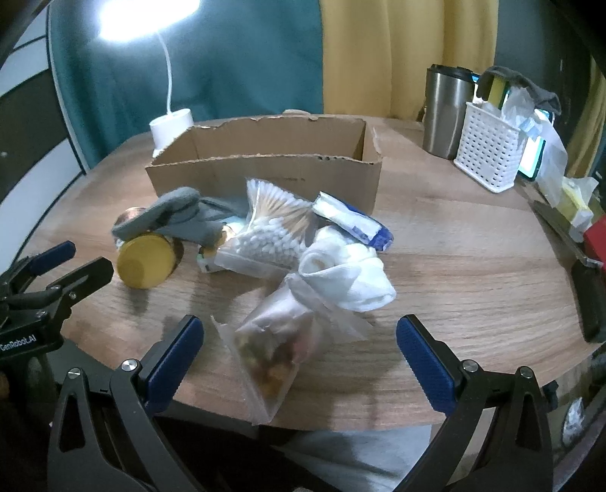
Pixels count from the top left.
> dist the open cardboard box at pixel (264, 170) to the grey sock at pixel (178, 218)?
about 94 millimeters
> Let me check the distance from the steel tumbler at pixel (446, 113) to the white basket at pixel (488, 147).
about 90 millimeters
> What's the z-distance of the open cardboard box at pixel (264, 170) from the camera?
about 217 millimeters
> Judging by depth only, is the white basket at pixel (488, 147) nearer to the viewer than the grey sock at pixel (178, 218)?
nope
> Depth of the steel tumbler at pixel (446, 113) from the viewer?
about 280 millimeters
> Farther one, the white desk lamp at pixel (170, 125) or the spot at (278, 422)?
the white desk lamp at pixel (170, 125)
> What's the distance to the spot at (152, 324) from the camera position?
about 160 millimeters
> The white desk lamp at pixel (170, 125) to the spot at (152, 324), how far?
about 427 millimeters
